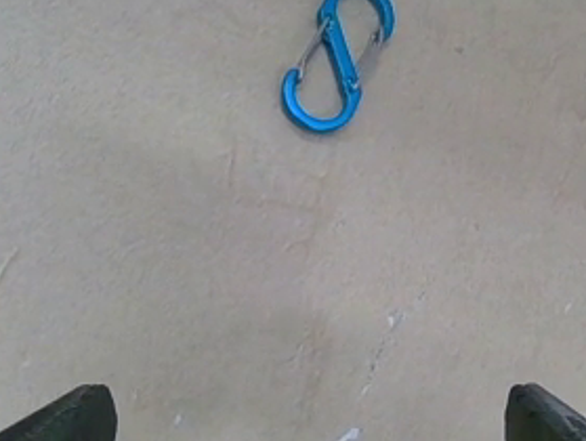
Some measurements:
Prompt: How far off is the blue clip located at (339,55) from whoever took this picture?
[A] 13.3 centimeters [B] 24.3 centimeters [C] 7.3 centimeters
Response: [B]

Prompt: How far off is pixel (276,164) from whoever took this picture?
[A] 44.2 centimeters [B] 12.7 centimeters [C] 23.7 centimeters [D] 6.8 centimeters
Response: [C]

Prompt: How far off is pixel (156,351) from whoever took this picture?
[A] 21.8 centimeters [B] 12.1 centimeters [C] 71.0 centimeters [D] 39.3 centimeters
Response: [A]

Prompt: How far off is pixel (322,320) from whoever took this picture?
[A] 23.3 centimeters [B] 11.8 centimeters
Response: [A]

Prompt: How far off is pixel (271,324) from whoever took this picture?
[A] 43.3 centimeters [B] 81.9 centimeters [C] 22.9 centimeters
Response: [C]

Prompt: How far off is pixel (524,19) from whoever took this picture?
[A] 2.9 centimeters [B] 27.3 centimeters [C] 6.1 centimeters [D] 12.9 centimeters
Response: [B]

